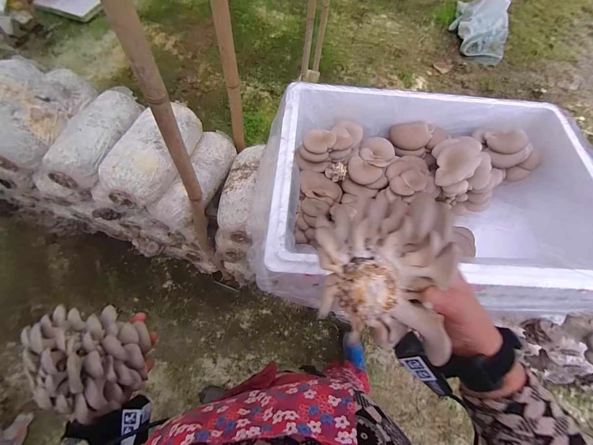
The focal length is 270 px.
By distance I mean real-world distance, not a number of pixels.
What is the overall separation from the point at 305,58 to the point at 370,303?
1.515m

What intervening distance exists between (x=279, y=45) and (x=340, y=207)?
2.102 m

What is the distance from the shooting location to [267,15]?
7.442ft

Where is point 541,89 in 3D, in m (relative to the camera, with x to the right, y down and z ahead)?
(1.824, -0.988, 2.043)

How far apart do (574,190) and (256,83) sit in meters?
1.887

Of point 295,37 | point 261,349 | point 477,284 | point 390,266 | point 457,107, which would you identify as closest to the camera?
point 390,266

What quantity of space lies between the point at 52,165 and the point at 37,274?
1.069 metres

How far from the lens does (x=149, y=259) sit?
138.5 centimetres

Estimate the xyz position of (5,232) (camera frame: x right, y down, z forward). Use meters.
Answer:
(-1.563, 0.051, 1.471)

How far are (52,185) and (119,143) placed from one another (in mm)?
244

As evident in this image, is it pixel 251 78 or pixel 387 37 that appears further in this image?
pixel 387 37

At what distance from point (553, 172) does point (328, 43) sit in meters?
2.075

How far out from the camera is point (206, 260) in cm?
117.4

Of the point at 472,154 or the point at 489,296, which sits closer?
the point at 489,296

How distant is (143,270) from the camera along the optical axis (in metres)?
1.384

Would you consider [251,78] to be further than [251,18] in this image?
No

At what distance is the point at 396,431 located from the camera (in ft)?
0.846

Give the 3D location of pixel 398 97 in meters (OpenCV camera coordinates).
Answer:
(0.217, -0.267, 0.584)

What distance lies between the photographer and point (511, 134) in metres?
0.573

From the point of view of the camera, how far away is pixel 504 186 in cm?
61.9

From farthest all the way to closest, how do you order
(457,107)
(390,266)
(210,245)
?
(210,245) → (457,107) → (390,266)

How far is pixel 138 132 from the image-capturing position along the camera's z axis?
725 mm

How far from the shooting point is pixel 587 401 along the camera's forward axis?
1.213 m
